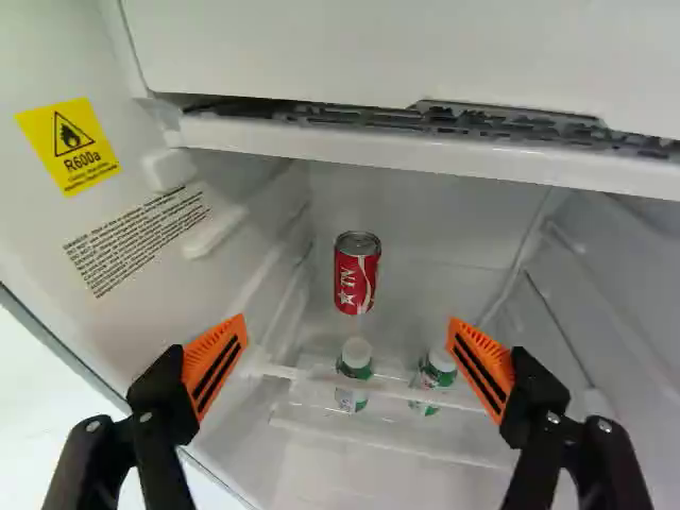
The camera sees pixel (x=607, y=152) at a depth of 12 cm.
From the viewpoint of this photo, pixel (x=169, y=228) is 16 cm away.
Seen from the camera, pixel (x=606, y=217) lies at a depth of 29 cm.
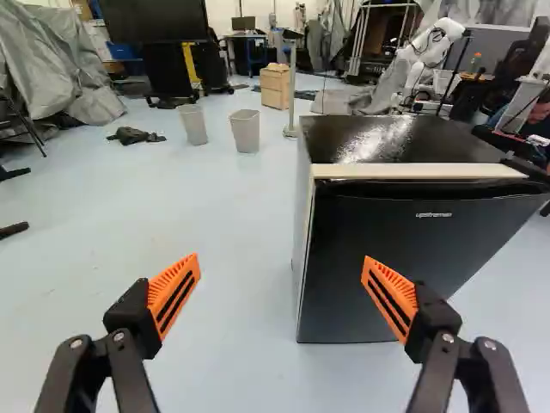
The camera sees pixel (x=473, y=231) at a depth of 44 cm.
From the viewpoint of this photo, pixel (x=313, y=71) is 701 cm away.
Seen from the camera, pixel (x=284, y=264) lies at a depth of 120 cm.
